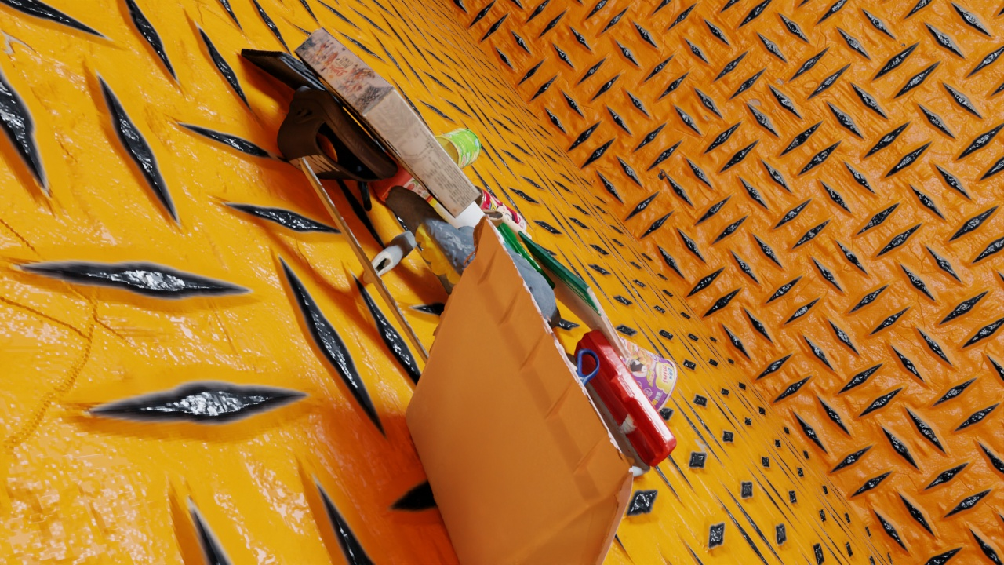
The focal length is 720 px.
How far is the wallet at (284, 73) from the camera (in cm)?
90.0
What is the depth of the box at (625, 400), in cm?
99.0
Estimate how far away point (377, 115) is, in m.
0.76
